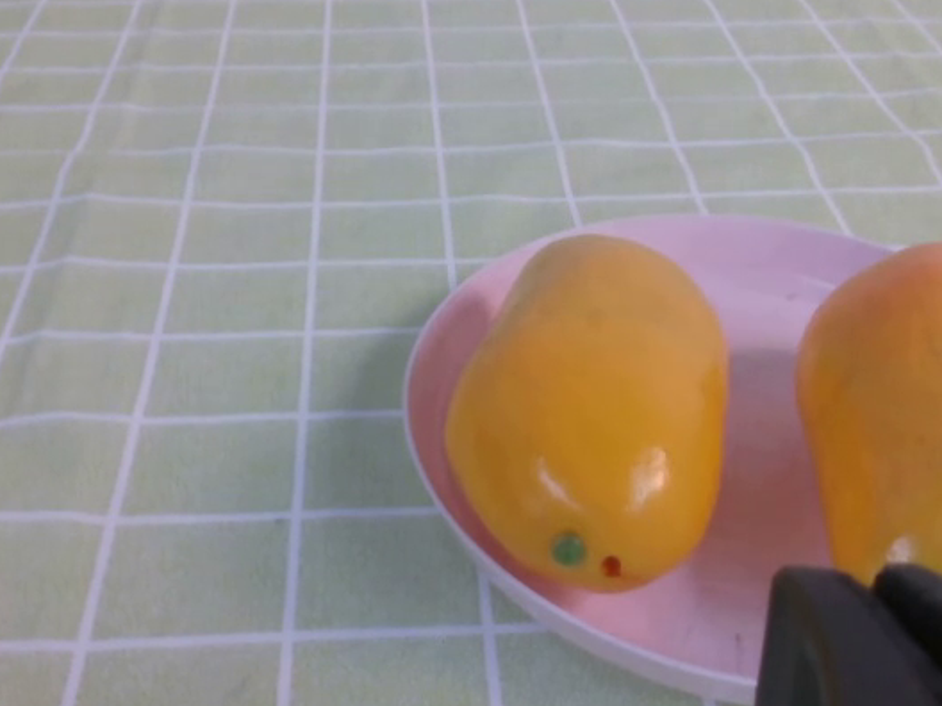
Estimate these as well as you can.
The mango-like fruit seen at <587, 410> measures six centimetres across.
